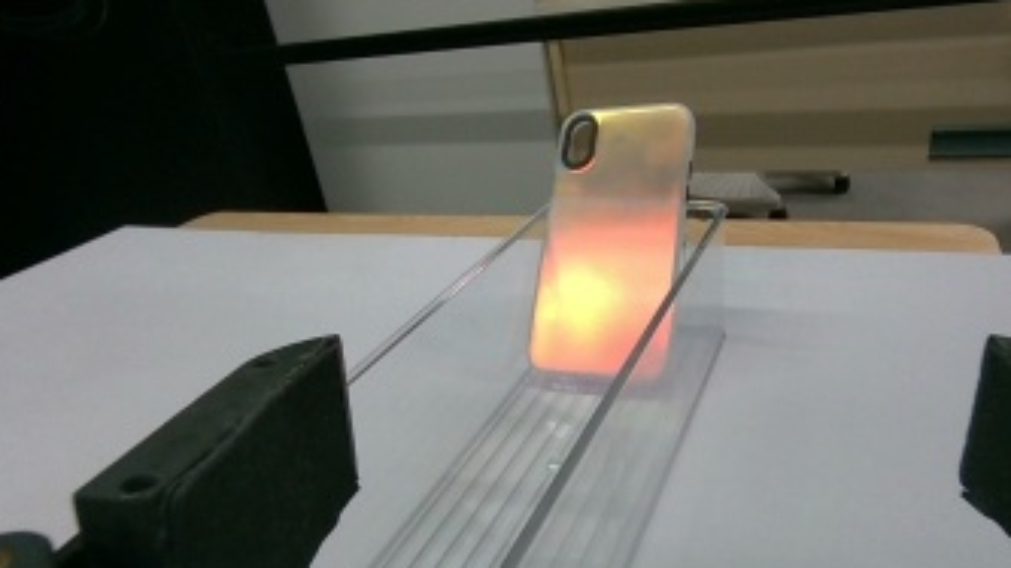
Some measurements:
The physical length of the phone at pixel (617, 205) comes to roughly 5.6 inches.
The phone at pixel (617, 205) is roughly 2.7 inches across.
